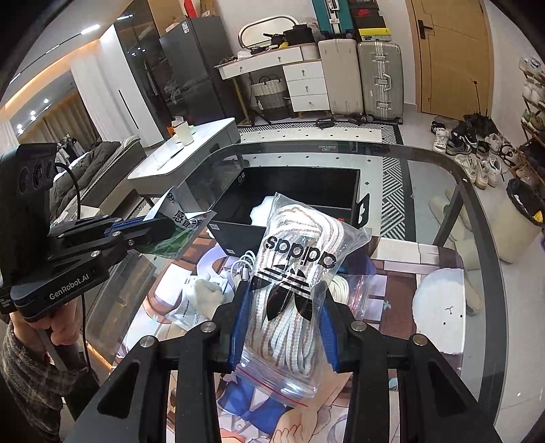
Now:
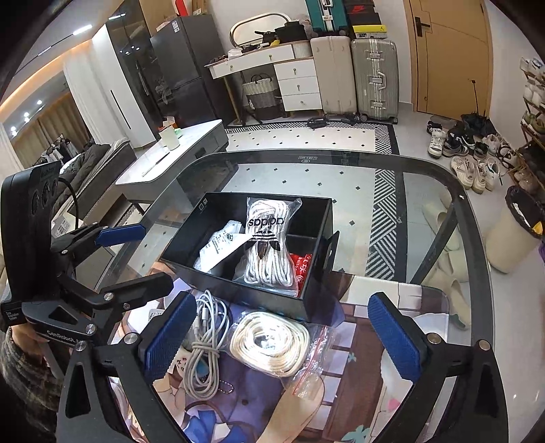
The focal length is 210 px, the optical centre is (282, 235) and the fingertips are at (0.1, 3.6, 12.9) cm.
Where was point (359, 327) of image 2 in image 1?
[390, 278]
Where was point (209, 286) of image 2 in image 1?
[251, 247]
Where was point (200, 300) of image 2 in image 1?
[240, 261]
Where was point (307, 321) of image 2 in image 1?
[345, 272]
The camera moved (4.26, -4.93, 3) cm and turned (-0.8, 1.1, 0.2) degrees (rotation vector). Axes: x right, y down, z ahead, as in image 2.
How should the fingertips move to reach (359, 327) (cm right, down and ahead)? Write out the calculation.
In image 1: (390, 278)
Lens distortion: too large to triangulate
Depth by eye ≈ 19.5 cm
Right of the camera ≈ 8.1 cm
Down from the camera ≈ 9.6 cm
Offset = (right, down, depth) − fingertips = (8.1, 9.6, 19.5) − (0.1, 3.6, 12.9) = (8.0, 6.0, 6.6) cm
Between the fingers? no
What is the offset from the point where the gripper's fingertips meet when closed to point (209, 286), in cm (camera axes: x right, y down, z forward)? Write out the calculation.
In image 1: (251, 247)
Lens distortion: too large to triangulate
Depth by eye ≈ 21.8 cm
Right of the camera ≈ -8.1 cm
Down from the camera ≈ 5.6 cm
Offset = (right, down, depth) − fingertips = (-8.1, 5.6, 21.8) − (0.1, 3.6, 12.9) = (-8.2, 2.0, 8.9) cm
Between the fingers? no
